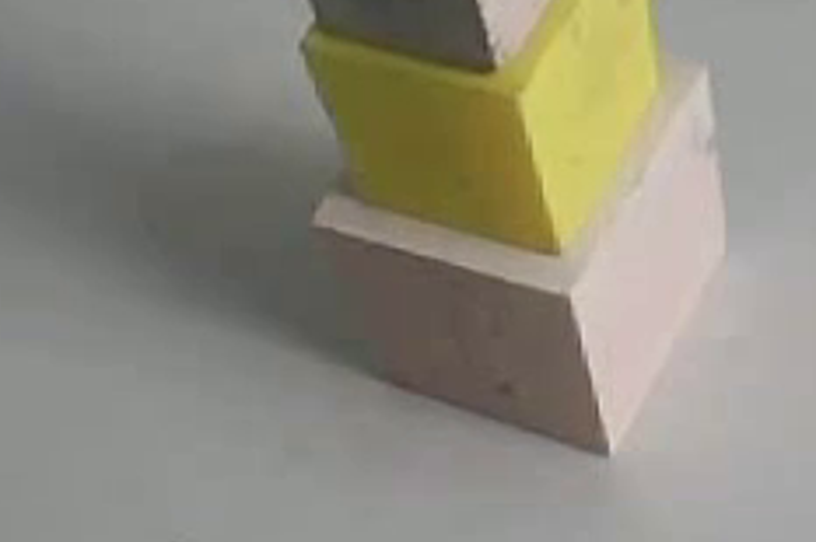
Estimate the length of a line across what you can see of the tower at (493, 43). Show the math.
Real span ~ 8.5 cm
Opposite edges: (314, 79), (654, 11)
Span in pixels = sqrt((654 - 314)**2 + (79 - 11)**2) = 347 px
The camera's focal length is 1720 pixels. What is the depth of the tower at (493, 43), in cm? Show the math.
Distance from the camera = focal length * real span / span in pixels = 1720 * 8.5 / 347 = 42.1 cm
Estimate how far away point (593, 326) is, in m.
0.45
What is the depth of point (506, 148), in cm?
40.3
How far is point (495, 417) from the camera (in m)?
0.51
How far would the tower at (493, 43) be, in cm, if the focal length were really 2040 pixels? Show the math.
Distance from the camera = focal length * real span / span in pixels = 2040 * 8.5 / 347 = 50.0 cm
